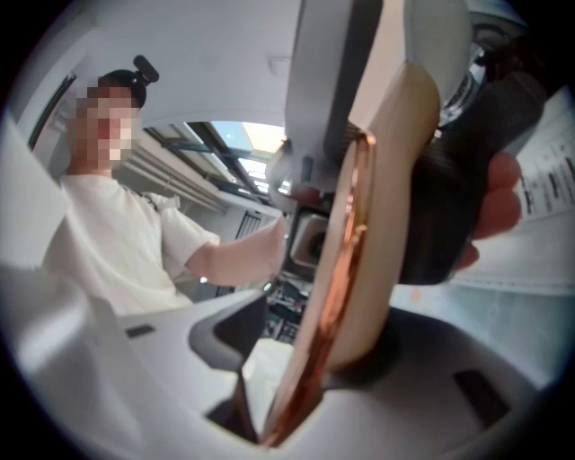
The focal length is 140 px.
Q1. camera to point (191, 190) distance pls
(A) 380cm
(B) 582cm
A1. A

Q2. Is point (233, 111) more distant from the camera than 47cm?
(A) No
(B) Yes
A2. B

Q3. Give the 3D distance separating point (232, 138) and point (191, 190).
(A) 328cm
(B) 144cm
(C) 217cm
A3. A

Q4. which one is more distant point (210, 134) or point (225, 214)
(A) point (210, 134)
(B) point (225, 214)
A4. B

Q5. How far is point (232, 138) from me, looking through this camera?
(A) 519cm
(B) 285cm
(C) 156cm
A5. C

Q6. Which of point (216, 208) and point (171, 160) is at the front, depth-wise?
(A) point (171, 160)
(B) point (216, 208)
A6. A

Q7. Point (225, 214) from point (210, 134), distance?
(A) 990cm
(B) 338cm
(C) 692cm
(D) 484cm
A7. D

